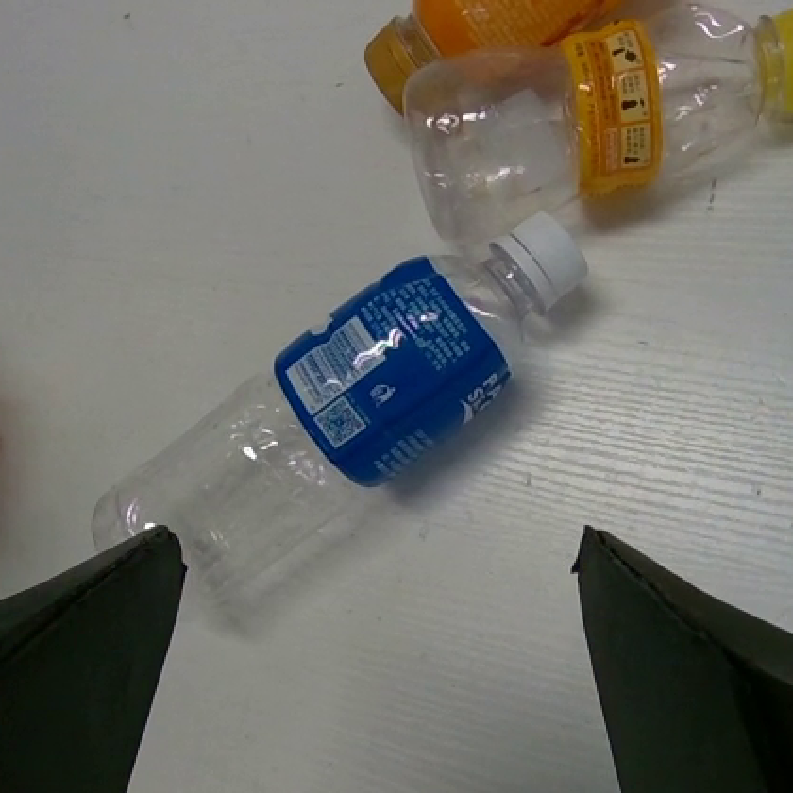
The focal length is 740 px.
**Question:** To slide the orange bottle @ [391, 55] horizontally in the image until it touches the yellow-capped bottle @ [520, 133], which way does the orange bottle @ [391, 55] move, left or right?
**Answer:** Right

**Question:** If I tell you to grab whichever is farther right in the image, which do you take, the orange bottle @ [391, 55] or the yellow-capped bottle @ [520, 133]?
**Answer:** The yellow-capped bottle

